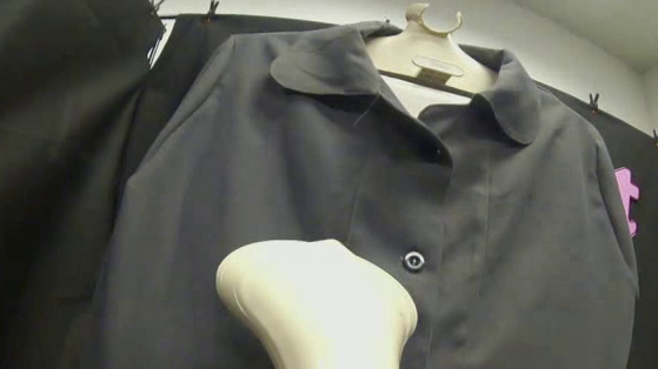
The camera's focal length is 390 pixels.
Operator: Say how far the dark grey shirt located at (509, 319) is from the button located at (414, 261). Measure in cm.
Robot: 9.4 centimeters
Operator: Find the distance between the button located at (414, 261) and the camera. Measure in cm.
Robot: 26.9 centimeters
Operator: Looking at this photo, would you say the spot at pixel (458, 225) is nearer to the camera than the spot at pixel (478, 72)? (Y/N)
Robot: Y
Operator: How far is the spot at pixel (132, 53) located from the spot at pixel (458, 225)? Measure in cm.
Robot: 122.8 centimeters
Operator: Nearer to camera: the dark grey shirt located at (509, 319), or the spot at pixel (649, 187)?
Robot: the dark grey shirt located at (509, 319)
